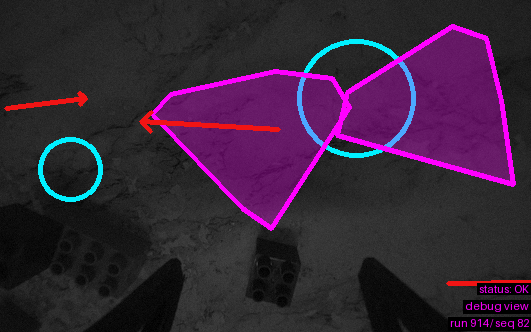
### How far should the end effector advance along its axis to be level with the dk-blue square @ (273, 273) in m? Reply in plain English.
Moving straight along its axis, the tool tip reaches the level of the dk-blue square @ (273, 273) after 0.02 meters.

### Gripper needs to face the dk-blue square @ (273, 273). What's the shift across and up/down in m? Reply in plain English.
The sideways and vertical offset from the gripper's axis to the dk-blue square @ (273, 273) is 0.00 meters to the right and 0.03 meters down.

